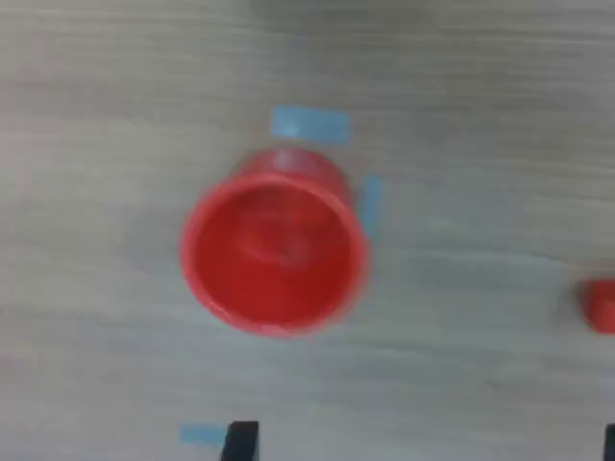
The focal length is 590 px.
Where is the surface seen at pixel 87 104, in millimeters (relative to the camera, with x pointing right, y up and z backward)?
(-125, 74, -340)

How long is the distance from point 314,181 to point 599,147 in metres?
0.17

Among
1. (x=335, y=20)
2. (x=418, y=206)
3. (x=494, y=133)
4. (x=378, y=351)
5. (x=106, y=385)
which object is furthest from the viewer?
(x=106, y=385)

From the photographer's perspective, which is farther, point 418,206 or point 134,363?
point 134,363

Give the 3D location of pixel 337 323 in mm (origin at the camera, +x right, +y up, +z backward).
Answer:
(21, -62, -399)

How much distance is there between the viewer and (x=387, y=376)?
0.42 meters

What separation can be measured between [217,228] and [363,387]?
0.17 meters

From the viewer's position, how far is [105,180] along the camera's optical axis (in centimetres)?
36.2

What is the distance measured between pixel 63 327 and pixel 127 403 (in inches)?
3.02

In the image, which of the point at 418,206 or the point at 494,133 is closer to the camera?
the point at 494,133

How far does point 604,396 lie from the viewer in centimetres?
41.1

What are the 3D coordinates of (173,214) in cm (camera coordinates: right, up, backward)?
(-8.4, 1.1, -36.9)

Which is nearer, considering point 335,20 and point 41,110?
point 335,20

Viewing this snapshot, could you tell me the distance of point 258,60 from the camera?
0.32 meters

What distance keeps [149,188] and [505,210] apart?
216 millimetres

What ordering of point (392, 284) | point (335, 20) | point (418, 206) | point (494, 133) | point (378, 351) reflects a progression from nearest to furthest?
point (335, 20), point (494, 133), point (418, 206), point (392, 284), point (378, 351)

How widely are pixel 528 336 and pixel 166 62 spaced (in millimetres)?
285

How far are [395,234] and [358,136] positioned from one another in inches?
2.67

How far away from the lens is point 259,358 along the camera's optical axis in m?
0.42

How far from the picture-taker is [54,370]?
0.43 m

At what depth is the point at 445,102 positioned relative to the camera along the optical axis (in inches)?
12.81

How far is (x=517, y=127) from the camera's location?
32.9 cm

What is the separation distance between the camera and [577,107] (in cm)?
32.2
